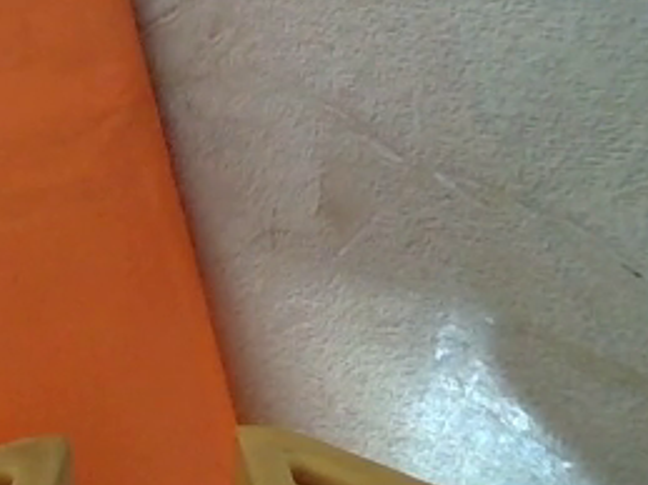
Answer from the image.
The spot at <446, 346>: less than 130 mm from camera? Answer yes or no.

yes

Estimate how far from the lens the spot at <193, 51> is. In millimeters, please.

approximately 117 mm

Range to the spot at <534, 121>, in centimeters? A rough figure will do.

approximately 9 cm

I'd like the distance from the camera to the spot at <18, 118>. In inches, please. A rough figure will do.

approximately 4 in

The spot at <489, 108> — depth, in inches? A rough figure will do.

approximately 4 in

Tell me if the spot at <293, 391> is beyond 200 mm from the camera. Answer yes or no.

no

